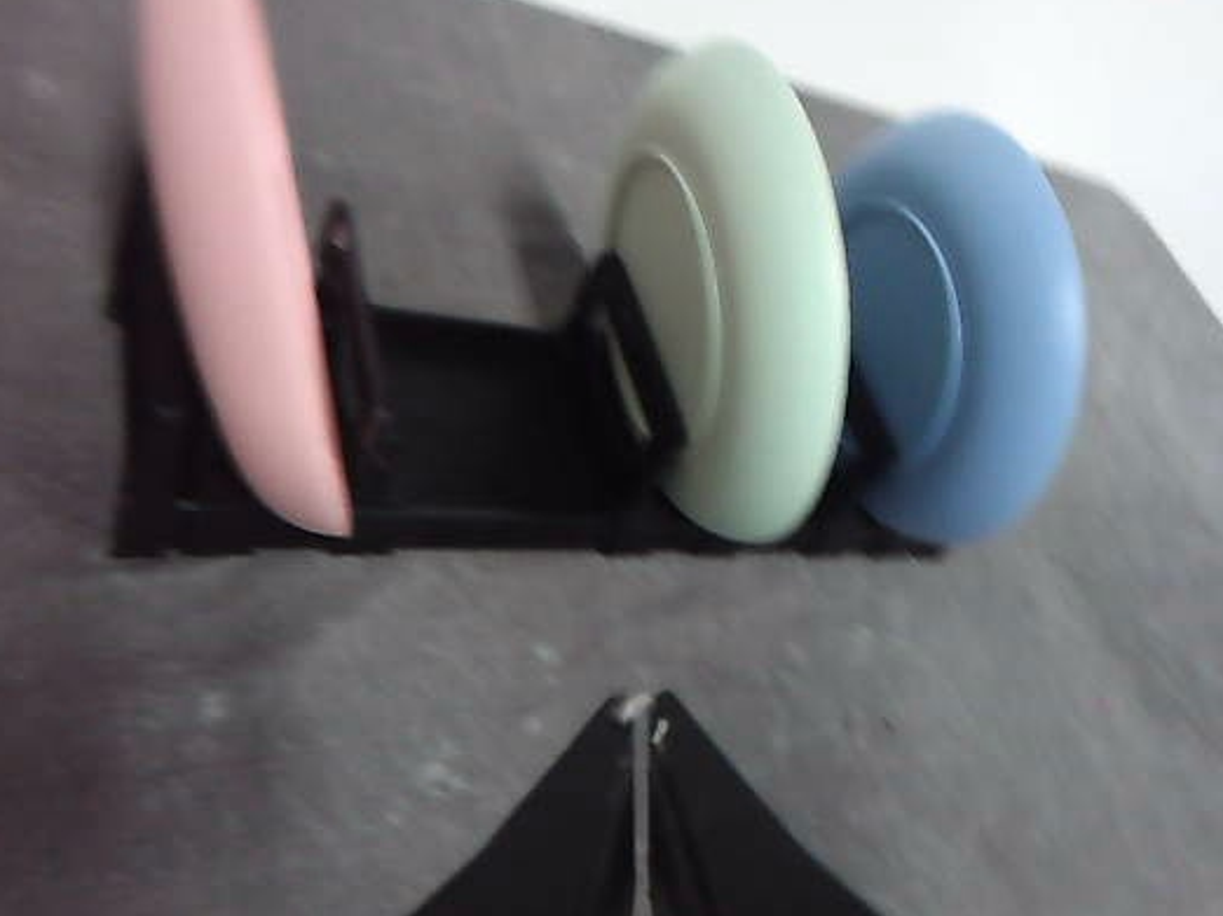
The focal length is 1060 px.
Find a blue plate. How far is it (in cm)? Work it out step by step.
Position in the image: (964, 272)
Opposite edges: (949, 116), (985, 534)
Size in pixels = sqrt((985 - 949)^2 + (534 - 116)^2) = 420 px
Real size ≈ 17.4 cm
Distance = focal length * real size / size in pixels = 1060 * 17.4 / 420 = 43.9 cm
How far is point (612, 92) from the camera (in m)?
0.70
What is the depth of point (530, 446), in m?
0.47
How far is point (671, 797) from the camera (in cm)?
9.7
